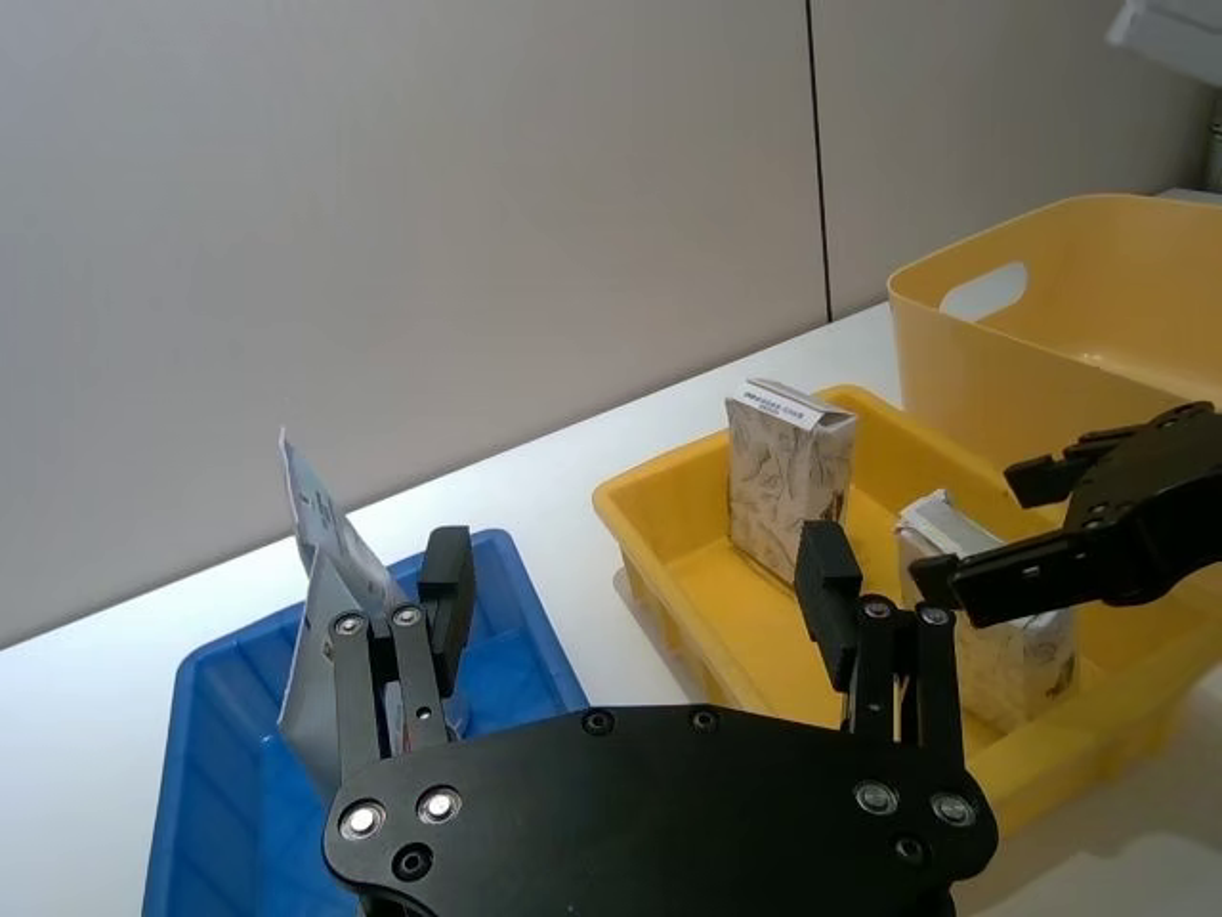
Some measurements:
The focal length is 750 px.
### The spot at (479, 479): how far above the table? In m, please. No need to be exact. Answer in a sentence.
The spot at (479, 479) is 0.00 m above the table.

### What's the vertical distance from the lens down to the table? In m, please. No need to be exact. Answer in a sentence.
The lens's height over the table is 0.33 m.

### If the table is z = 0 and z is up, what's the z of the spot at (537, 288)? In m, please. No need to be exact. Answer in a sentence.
Measured up from the table, the spot at (537, 288) is at 0.13 m.

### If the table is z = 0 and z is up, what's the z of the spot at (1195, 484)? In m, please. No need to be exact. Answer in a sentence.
The spot at (1195, 484) is 0.19 m above the table.

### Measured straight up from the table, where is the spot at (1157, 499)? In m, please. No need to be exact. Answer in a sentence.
Relative to the table, the height of the spot at (1157, 499) is 0.18 m.

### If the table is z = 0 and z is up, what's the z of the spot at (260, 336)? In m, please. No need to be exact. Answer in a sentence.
Measured up from the table, the spot at (260, 336) is at 0.16 m.

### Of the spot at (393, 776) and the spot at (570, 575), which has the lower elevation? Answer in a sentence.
The one that's lower is the spot at (570, 575).

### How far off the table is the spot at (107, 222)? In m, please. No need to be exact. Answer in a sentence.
The spot at (107, 222) is 0.25 m above the table.

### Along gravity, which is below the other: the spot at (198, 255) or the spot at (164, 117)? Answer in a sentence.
Of the spot at (198, 255) and the spot at (164, 117), the spot at (198, 255) is lower.

